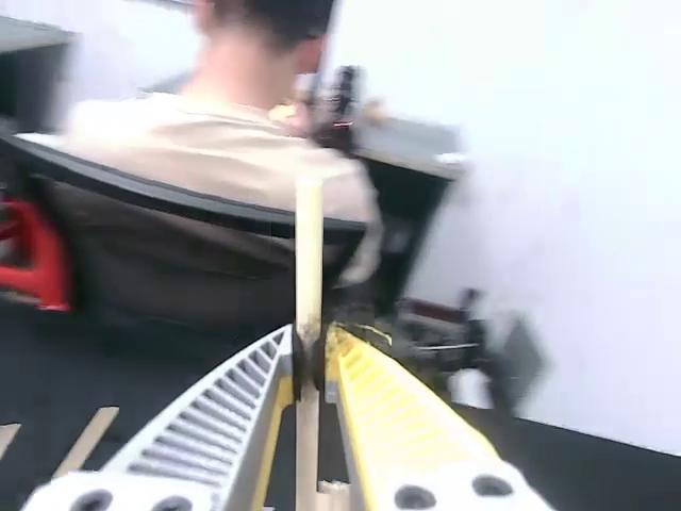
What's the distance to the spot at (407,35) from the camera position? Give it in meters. 2.020 meters
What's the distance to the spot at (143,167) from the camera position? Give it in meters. 0.610 meters
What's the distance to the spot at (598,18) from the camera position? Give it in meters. 1.636 meters
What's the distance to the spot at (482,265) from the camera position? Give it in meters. 2.069 meters
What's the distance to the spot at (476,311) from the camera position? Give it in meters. 2.053 meters
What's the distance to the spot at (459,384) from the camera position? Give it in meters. 1.589 meters
